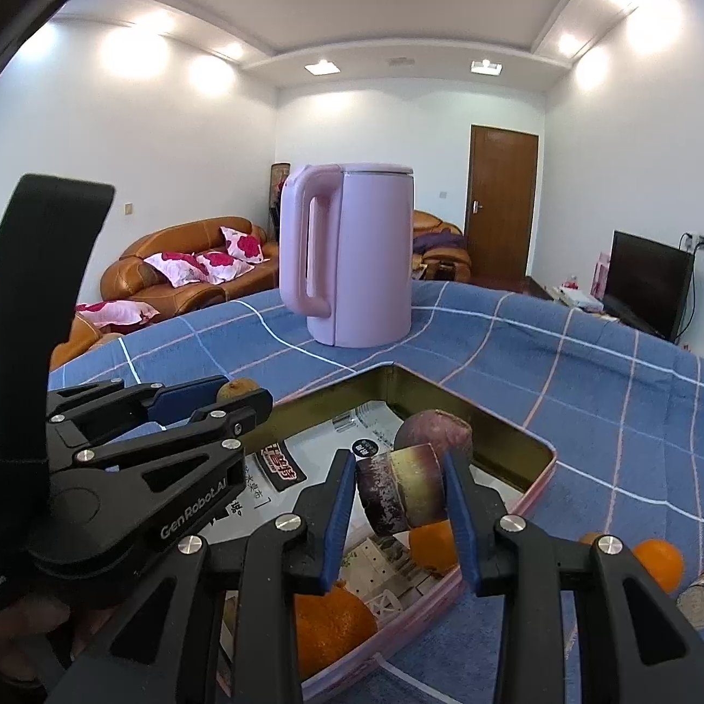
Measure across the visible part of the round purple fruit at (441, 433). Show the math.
True span ≈ 4.2 cm
Edges: (401, 425), (472, 440)
Span in the image = √((472 - 401)² + (440 - 425)²) = 73 px
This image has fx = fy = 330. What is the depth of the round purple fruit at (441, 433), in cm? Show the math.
Depth = focal length × true span / span in the image = 330 × 4.2 / 73 = 19.0 cm
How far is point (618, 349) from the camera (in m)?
0.312
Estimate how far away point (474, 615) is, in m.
0.129
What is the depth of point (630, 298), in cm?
149.1
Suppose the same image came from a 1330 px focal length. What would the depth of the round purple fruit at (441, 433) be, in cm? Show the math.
Depth = focal length × true span / span in the image = 1330 × 4.2 / 73 = 76.5 cm
